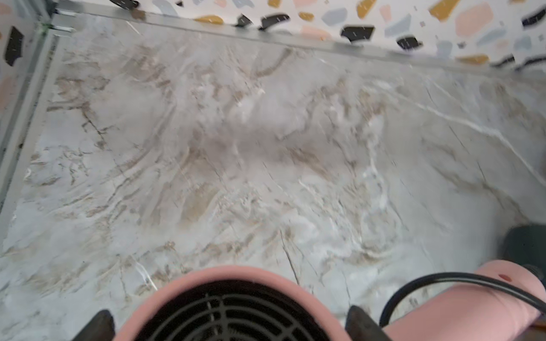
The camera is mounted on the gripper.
**Work out whether the surface at (523, 85) or the surface at (148, 144) is the more distant one.**
the surface at (523, 85)

**I need to know: is the surface at (351, 12) nearer the camera than the surface at (185, 123) is? Answer yes or no.**
no

**What's the depth to the surface at (356, 72)? Answer in inches.**
19.7 inches

**Find the depth of the surface at (376, 149). Answer in inches.**
18.1 inches

**Measure the surface at (523, 85) to the surface at (531, 24), straight line. Answer in inches.**
4.6 inches

**Give me the range from the camera to the surface at (531, 24). Answer in inches.**
19.9 inches

**For the log: distance between the surface at (148, 144) and the surface at (185, 123)? Answer in inches.**
2.3 inches

**Measure the straight-line distance from the surface at (351, 12) to the surface at (376, 149). Answer in inches.**
8.0 inches

